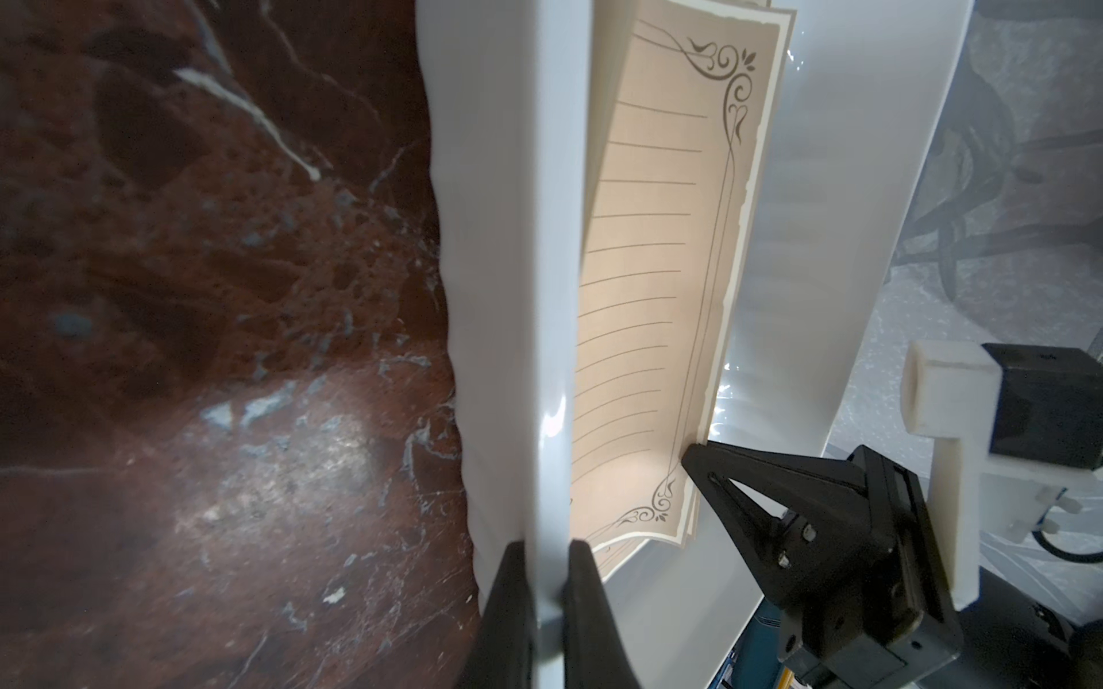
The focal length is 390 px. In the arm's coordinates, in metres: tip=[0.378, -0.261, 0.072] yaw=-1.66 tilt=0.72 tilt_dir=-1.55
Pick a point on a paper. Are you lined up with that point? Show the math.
Paper: at (668, 231)
Where the gripper would land if lowered straight down: (437, 442)
Gap right in the image: about 0.114 m
Gap up in the image: about 0.058 m
Image right, in the arm's axes = (cos(yaw), sin(yaw)) = (cos(-1.66), sin(-1.66)) = (-0.089, -0.996)
Image up, in the arm's axes = (-sin(yaw), cos(yaw)) = (0.996, -0.089)
Move = gap right * image right + gap up * image up = 0.114 * (-0.089, -0.996) + 0.058 * (0.996, -0.089) = (0.048, -0.119) m
Target = tip + move = (0.378, -0.261) + (0.048, -0.119) = (0.426, -0.380) m
Length of the move = sqrt(0.048^2 + (-0.119)^2) = 0.128 m
Lined up (within 0.02 m)? 0.128 >= 0.02, so no
